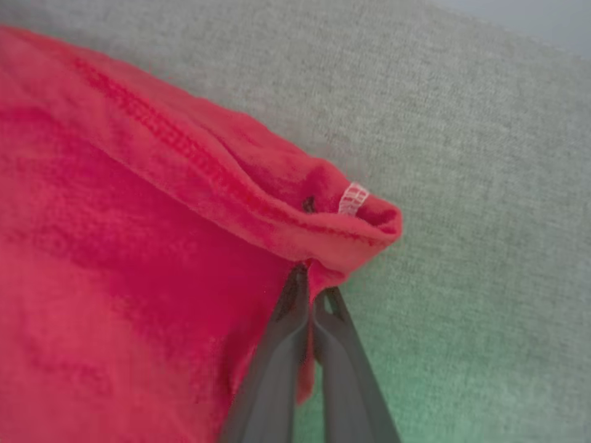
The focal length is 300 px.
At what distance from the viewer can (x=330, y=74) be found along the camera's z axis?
12.7 cm

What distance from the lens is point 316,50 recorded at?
12.7 cm

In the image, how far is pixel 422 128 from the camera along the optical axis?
12.5 cm

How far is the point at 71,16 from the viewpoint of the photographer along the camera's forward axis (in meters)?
0.125

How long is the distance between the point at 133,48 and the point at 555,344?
0.208 meters

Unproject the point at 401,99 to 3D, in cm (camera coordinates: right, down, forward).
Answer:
(4.4, -5.1, 12.6)

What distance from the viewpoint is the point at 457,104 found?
0.126m

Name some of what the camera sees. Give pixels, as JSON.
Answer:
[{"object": "small white label", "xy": [353, 198]}]

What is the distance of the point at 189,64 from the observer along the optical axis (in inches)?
4.94

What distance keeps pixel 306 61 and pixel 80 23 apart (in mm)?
96

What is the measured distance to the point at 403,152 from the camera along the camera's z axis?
0.404 feet

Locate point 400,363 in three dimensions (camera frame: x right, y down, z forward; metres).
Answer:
(0.039, 0.053, 0.113)

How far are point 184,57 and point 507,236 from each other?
0.494 ft

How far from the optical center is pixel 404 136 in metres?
0.124

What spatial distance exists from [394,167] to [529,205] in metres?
0.058
